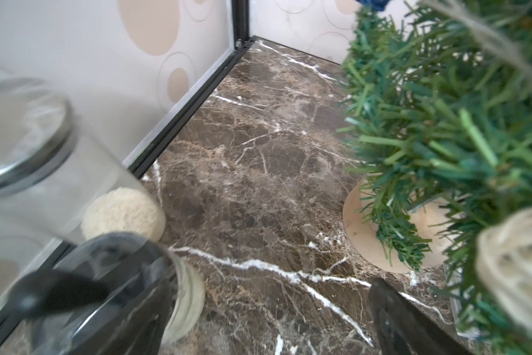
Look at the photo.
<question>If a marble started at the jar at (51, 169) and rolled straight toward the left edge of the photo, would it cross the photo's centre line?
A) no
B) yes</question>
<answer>A</answer>
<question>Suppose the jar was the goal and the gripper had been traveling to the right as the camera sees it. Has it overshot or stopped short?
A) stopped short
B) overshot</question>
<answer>B</answer>
